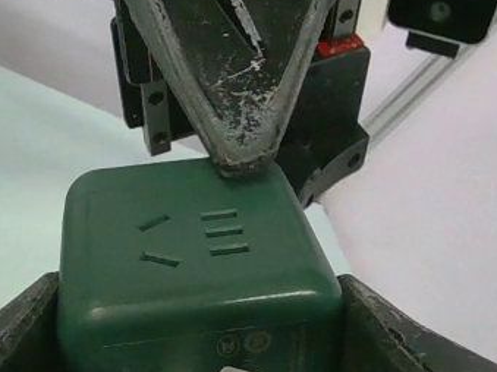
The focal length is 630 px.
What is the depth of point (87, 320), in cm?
11.7
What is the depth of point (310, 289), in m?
0.12
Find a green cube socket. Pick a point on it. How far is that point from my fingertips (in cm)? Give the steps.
Where the fingertips would meet: pixel (200, 289), depth: about 14.9 cm
Green cube socket: pixel (200, 289), depth: about 12.0 cm
Ahead = object depth - fingertip depth = 12.0 - 14.9 = -2.9 cm
Right of the fingertips: about 0.0 cm
Down from the fingertips: about -0.3 cm
Distance = sqrt(ahead^2 + right^2 + down^2) = sqrt((-2.9)^2 + 0.0^2 + (-0.3)^2) = 2.9 cm
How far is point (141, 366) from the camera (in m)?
0.12
